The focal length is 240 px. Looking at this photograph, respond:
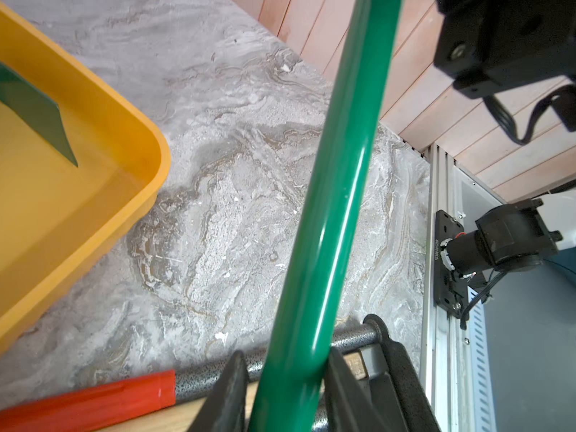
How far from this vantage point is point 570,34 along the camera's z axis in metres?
0.088

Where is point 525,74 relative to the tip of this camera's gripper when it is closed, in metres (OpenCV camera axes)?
(0.101, -0.108, 0.010)

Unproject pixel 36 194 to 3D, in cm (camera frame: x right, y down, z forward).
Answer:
(-23.2, -1.8, 22.1)

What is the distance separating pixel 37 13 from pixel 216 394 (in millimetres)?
466

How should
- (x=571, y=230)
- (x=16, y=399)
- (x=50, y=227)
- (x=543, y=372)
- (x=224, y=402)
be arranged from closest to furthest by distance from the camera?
1. (x=224, y=402)
2. (x=16, y=399)
3. (x=50, y=227)
4. (x=571, y=230)
5. (x=543, y=372)

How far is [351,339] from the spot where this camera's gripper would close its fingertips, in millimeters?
208

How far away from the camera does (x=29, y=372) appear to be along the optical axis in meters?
0.178

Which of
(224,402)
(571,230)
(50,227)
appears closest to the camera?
(224,402)

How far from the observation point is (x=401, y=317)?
350 mm

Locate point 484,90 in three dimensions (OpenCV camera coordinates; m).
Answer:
(0.094, -0.056, 0.118)

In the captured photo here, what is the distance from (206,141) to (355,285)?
278 millimetres

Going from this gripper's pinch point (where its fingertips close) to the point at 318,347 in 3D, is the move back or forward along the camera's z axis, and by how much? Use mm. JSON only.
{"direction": "back", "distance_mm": 19}

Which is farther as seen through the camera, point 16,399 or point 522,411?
point 522,411

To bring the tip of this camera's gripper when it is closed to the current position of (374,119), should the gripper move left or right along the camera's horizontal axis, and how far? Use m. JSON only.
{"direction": "right", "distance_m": 0.032}

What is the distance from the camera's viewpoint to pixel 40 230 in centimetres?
21.2

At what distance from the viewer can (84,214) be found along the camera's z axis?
0.232 m

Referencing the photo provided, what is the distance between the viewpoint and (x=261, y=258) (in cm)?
29.5

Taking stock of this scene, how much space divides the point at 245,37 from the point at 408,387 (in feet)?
1.843

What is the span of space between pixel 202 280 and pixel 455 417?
368mm

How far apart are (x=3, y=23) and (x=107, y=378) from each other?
29.0 centimetres

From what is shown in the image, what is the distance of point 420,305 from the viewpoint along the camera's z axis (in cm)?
37.6

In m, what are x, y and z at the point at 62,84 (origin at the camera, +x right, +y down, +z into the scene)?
(-0.211, -0.115, 0.226)

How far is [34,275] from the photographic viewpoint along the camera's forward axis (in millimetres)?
199

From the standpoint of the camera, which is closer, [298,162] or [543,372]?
[298,162]

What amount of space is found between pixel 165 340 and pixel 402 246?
369 mm

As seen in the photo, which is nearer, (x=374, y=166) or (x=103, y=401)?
(x=103, y=401)

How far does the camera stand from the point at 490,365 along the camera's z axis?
38.4 cm
